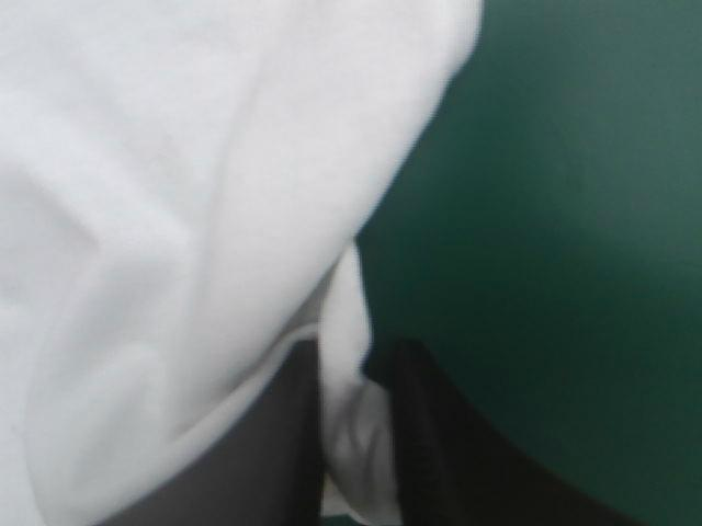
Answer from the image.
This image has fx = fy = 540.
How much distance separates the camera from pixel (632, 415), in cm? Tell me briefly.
The camera is separated from pixel (632, 415) by 10.9 cm.

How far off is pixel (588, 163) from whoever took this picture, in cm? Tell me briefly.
The camera sees pixel (588, 163) at a depth of 9.6 cm.

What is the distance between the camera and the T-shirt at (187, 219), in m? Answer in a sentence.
The camera is separated from the T-shirt at (187, 219) by 0.126 m.

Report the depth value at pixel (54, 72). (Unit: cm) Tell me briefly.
Pixel (54, 72) is at a depth of 11.1 cm.

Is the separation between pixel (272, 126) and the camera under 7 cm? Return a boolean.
False

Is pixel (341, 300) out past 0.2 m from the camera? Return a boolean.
False

